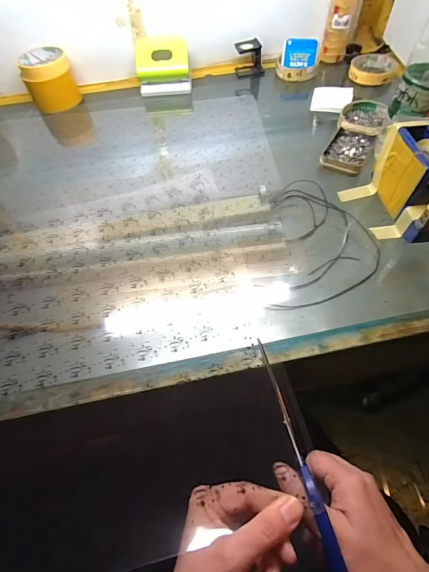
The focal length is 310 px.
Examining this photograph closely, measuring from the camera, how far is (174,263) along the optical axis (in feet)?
1.221

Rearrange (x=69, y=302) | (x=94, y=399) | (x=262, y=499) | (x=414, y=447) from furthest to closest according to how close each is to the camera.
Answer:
(x=414, y=447) > (x=69, y=302) > (x=94, y=399) > (x=262, y=499)

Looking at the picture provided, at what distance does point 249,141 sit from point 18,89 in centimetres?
49.5

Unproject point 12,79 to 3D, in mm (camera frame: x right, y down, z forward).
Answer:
(-398, -407, 606)

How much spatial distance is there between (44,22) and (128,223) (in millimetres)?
458

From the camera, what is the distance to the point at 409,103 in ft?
1.222

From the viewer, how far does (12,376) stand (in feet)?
1.019

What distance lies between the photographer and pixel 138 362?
30.8cm

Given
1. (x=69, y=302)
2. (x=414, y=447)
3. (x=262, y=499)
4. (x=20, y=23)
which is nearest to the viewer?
(x=262, y=499)

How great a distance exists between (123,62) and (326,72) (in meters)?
0.430

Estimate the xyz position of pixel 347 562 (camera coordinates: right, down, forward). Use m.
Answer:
(0.093, 0.192, 0.213)

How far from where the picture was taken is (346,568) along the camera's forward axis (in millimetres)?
212

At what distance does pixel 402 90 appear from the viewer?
37.3cm

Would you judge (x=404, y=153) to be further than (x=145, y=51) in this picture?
No

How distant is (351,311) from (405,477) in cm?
73.6

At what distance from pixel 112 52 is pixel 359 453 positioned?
126.3 centimetres

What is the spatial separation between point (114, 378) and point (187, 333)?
0.084 m

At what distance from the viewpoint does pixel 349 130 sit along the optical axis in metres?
0.474

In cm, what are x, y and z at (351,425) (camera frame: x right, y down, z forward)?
(46.0, 46.8, 102.5)

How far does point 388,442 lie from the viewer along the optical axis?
3.204 feet

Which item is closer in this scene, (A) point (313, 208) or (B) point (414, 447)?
(A) point (313, 208)

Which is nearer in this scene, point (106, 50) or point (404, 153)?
point (404, 153)

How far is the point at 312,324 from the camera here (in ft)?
1.659
